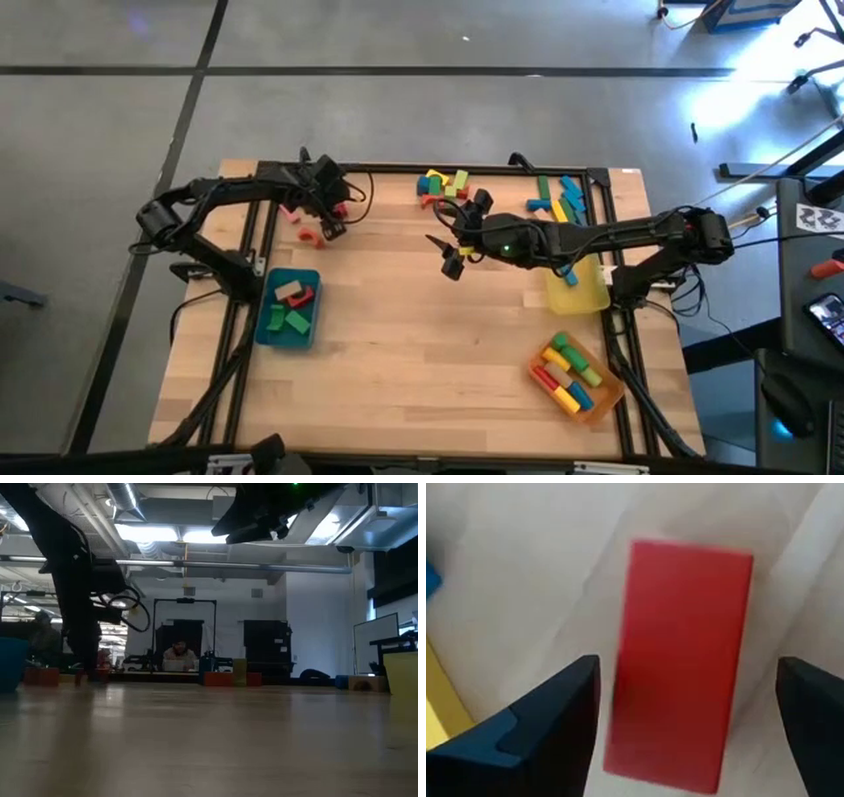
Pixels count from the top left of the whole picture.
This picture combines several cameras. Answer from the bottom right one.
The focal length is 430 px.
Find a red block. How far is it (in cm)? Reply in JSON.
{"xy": [679, 665], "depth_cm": 10.4}
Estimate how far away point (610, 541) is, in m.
0.14
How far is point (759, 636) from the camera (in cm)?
12.8
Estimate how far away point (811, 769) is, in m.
0.09
